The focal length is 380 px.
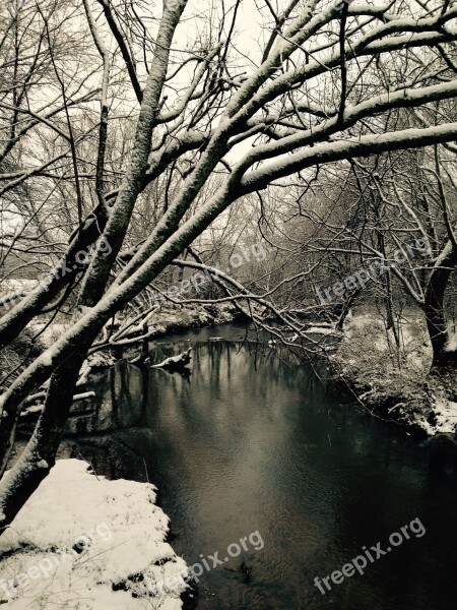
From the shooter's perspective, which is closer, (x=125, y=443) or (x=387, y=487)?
(x=387, y=487)

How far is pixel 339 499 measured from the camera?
26.2 ft

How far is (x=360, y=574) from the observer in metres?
6.25

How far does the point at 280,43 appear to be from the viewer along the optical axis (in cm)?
260

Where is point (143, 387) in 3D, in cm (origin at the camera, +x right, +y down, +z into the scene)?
(-327, 319, 1462)

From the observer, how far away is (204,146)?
318cm

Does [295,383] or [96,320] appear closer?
[96,320]

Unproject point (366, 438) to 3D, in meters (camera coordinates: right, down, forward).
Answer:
(3.75, 3.64, 10.33)

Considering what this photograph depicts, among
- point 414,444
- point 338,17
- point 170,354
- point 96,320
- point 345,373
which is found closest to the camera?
point 96,320

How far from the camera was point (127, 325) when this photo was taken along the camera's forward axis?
4328 millimetres

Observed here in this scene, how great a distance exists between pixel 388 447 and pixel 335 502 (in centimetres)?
273

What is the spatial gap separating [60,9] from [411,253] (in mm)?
10375

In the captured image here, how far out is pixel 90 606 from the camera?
4.82 meters

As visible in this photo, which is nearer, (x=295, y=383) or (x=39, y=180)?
(x=39, y=180)

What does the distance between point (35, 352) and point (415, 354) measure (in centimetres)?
1568

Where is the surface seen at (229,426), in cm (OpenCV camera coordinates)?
(2, 364, 1138)

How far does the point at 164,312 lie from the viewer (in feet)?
81.8

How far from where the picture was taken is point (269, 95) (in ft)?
8.18

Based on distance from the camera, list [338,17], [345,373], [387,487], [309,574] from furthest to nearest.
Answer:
[345,373], [387,487], [309,574], [338,17]

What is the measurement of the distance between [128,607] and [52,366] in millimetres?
4338

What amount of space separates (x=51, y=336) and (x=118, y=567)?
47.6 ft

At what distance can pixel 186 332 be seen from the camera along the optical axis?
24078 mm

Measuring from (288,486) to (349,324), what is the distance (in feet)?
43.8
